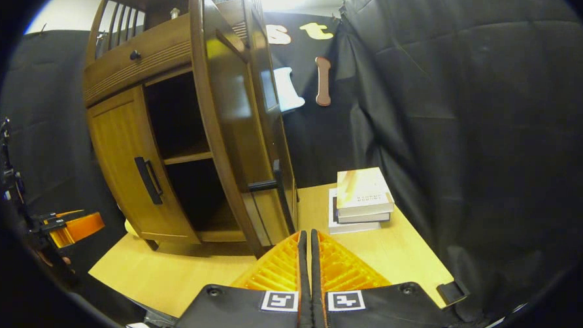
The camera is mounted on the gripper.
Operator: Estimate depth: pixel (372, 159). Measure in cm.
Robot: Approximately 125.9 centimetres.
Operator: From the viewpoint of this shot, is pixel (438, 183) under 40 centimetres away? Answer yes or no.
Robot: no
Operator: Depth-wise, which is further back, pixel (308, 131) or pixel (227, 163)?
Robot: pixel (308, 131)
